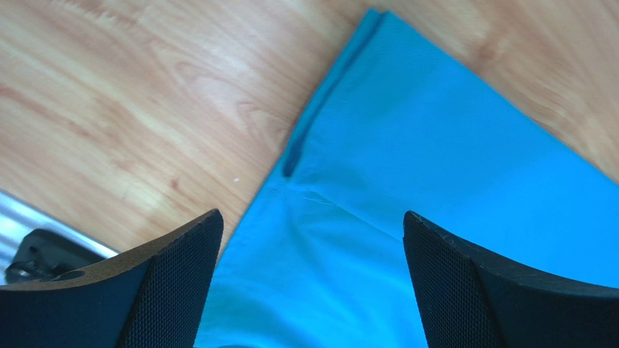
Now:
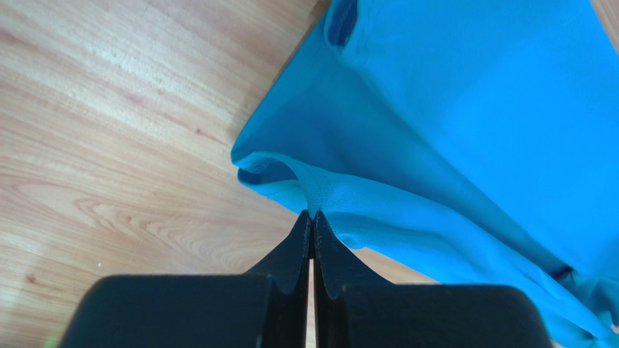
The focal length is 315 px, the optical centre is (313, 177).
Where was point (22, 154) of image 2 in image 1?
[211, 44]
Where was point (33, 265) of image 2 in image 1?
[181, 168]
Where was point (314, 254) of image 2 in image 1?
on the gripper
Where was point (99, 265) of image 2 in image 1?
[236, 180]
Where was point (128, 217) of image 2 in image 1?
[279, 130]
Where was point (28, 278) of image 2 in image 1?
[172, 182]
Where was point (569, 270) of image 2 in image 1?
out of view
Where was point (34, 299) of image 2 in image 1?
[170, 208]
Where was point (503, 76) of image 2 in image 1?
out of view
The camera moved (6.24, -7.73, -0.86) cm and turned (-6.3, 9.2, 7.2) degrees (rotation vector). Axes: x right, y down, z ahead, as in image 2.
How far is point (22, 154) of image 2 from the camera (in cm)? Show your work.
In image 1: (211, 44)
Lens distortion: small
Corrected for the turn = (211, 44) rotated by (6.3, -9.2, -7.2) degrees = (123, 8)
Parallax in y = 8 − 154 = -146 px
Pixels from centre = 8 − 177 = -169 px
Depth = (focal length × move down − pixels from centre × move ahead) ÷ parallax = (315 × (-7.73) − (-169) × (-0.86)) ÷ (-146) = (-2434.95 − 145.34) ÷ (-146) = -2580.29 ÷ (-146) = 17.7 cm
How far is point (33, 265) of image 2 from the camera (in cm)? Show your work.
In image 1: (181, 168)
Lens distortion: small
Corrected for the turn = (181, 168) rotated by (6.3, -9.2, -7.2) degrees = (113, 152)
Parallax in y = 152 − 265 = -113 px
Pixels from centre = 152 − 177 = -25 px
Depth = (focal length × move down − pixels from centre × move ahead) ÷ parallax = (315 × (-7.73) − (-25) × (-0.86)) ÷ (-113) = (-2434.95 − 21.5) ÷ (-113) = -2456.45 ÷ (-113) = 21.7 cm
